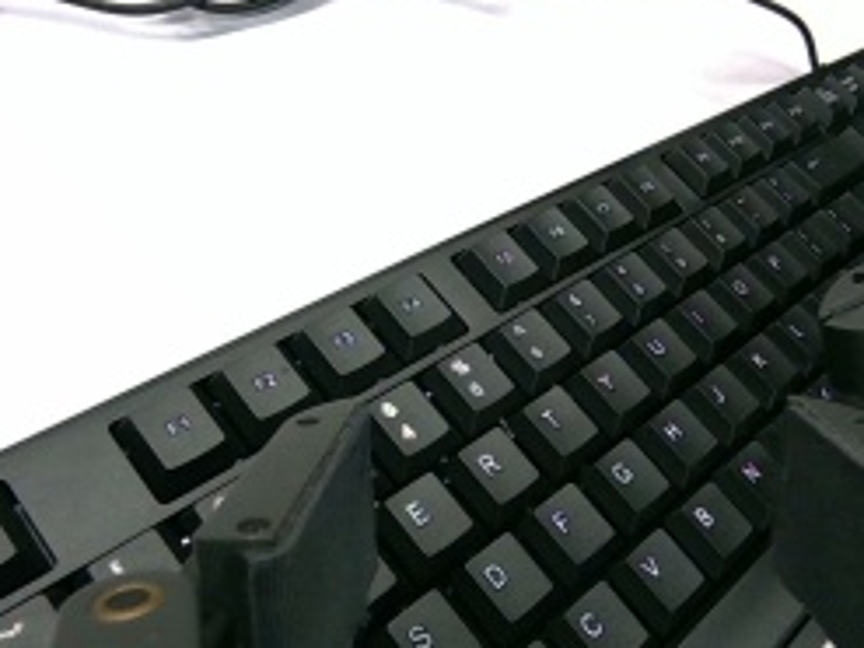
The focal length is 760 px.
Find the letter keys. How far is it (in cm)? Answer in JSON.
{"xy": [564, 527], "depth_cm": 15.5}
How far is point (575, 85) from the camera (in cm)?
27.5
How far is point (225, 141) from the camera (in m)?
0.213
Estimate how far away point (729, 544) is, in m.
0.165
